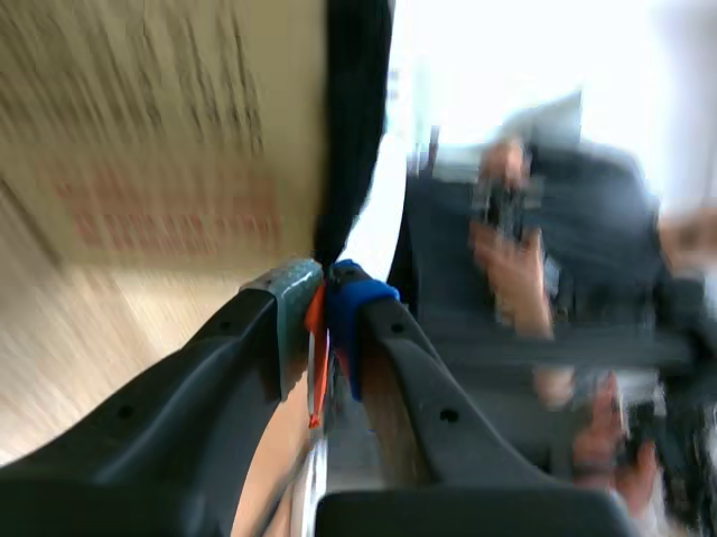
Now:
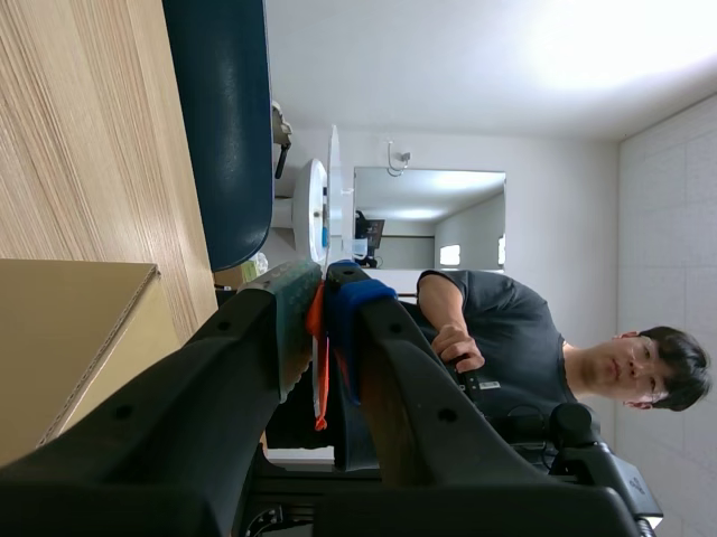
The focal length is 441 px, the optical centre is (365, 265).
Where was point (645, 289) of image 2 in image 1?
out of view
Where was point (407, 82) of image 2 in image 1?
out of view
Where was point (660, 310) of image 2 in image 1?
out of view
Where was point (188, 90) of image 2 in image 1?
out of view
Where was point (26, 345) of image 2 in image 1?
out of view
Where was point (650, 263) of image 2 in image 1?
out of view
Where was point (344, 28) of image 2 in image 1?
out of view
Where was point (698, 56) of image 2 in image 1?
out of view
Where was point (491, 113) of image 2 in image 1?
out of view
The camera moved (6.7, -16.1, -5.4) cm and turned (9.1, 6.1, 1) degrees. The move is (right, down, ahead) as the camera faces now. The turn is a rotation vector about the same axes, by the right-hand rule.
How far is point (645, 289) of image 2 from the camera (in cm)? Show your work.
Match in image 1: out of view, so can't triangulate
Estimated depth: about 225.7 cm
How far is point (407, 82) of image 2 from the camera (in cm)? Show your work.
Match in image 1: out of view, so can't triangulate
Estimated depth: about 195.0 cm
